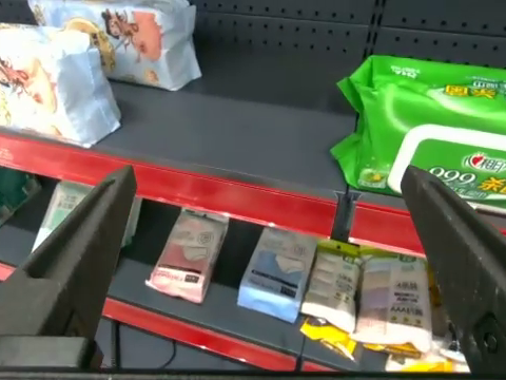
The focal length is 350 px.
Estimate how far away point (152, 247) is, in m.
0.79
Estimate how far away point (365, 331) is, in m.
0.61
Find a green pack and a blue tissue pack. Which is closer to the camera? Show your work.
Green pack: at (474, 122), depth ≈ 23.7 cm
Blue tissue pack: at (273, 286), depth ≈ 66.6 cm
Depths: 23.7 < 66.6
Closer to the camera: green pack
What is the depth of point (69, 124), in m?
0.35
